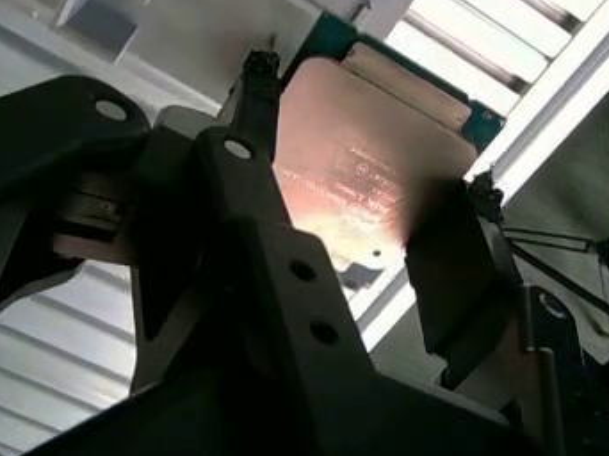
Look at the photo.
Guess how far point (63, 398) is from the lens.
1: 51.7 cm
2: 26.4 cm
1
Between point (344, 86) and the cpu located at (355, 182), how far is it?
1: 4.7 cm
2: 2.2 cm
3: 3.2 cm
2
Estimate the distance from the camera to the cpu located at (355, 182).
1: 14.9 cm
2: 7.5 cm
1
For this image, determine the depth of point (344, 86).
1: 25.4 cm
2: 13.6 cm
2
